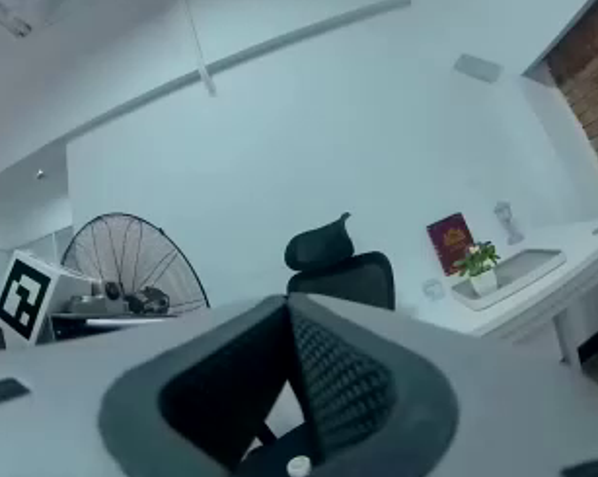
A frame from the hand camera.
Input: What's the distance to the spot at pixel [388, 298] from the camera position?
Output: I'd say 86.3 cm.
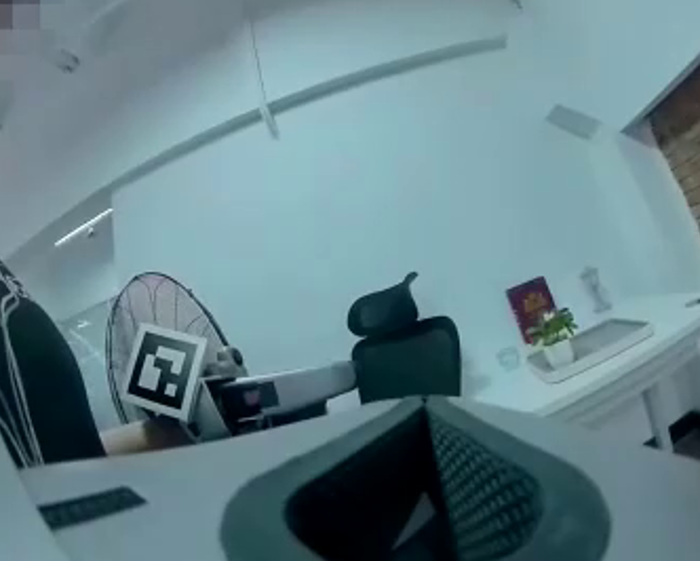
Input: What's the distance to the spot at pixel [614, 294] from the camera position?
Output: I'd say 100.7 cm.
